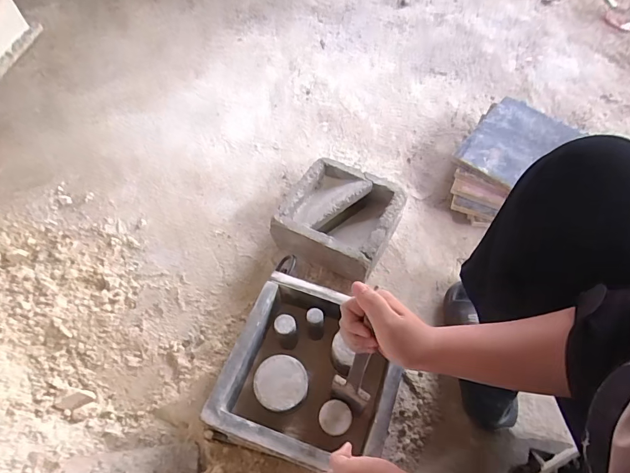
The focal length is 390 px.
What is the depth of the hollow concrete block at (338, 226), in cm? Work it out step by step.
Opposite edges: (286, 194), (390, 239)
Real size ≈ 22.4 cm
Apparent size = sqrt((390 - 286)^2 + (239 - 194)^2) = 113 px
Distance from the camera = focal length * real size / apparent size = 390 * 22.4 / 113 = 77.3 cm
